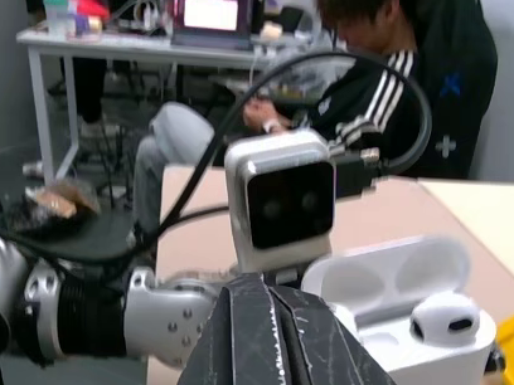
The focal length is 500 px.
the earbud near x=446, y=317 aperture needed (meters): 0.02
